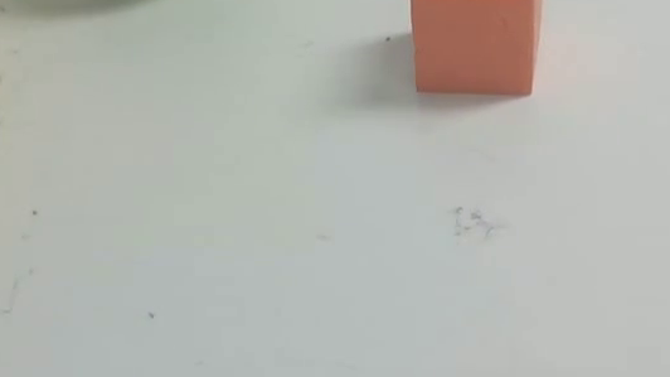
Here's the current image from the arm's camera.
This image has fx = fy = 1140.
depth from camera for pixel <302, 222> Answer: 32.6 cm or so.
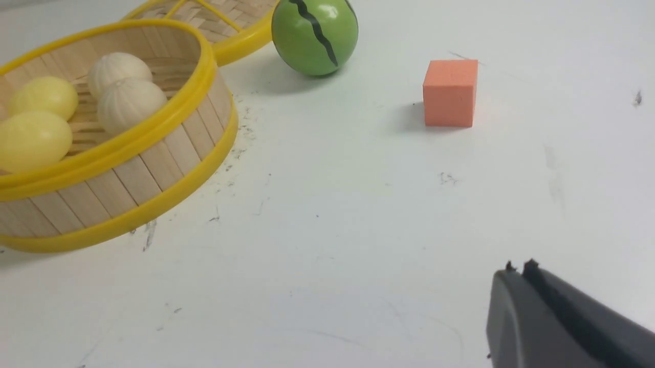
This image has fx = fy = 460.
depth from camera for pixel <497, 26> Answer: 43.4 cm or so.
